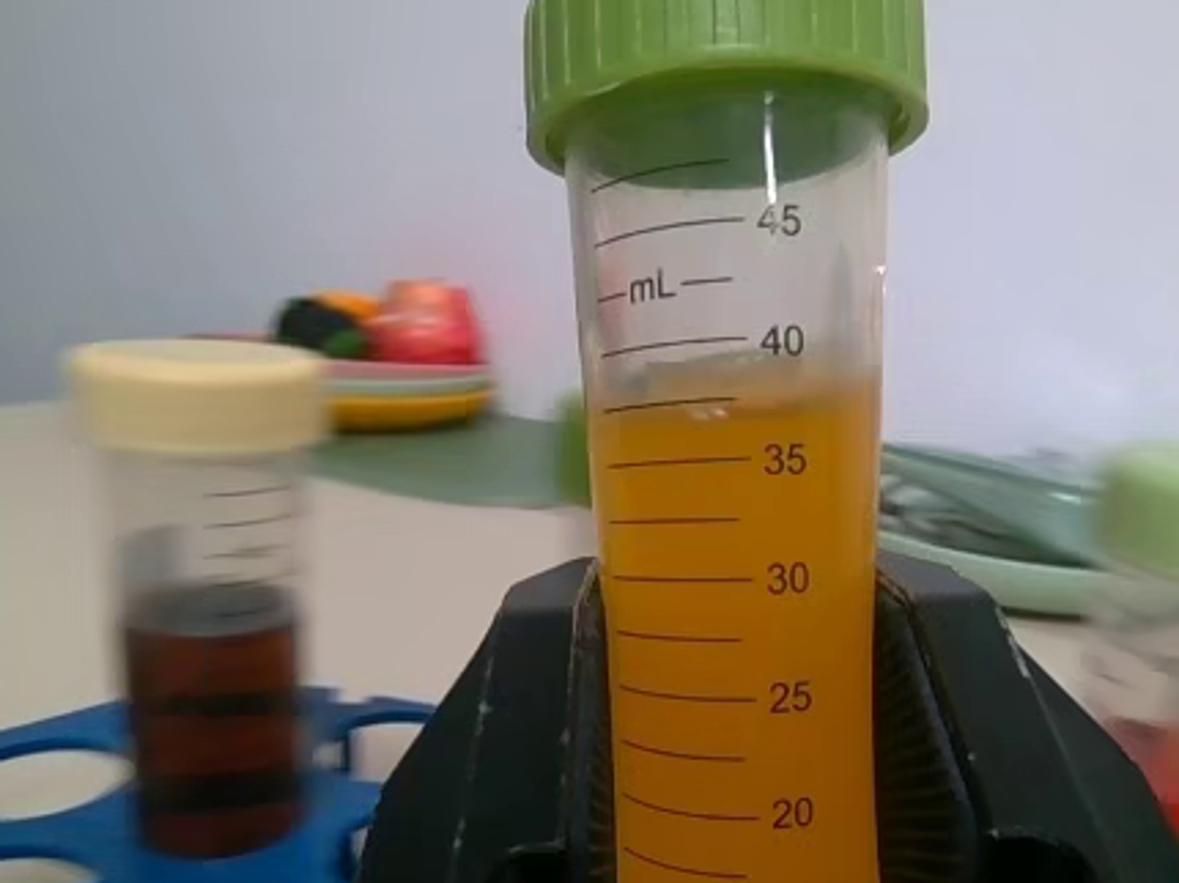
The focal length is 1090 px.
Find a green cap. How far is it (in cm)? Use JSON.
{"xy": [662, 6], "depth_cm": 7.5}
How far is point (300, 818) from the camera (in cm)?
16.6
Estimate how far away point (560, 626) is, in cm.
8.7
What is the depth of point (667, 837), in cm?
9.4
